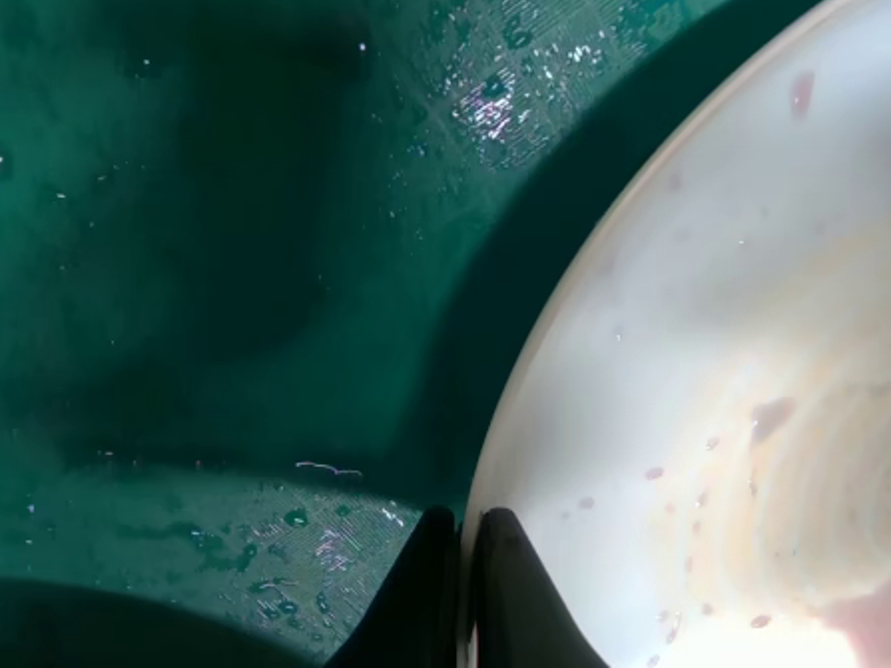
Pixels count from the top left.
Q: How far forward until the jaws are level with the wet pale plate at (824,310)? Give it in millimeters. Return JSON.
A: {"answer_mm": 19}
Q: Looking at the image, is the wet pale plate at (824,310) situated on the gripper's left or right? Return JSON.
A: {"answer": "right"}
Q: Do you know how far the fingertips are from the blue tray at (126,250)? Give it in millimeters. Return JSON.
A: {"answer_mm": 62}
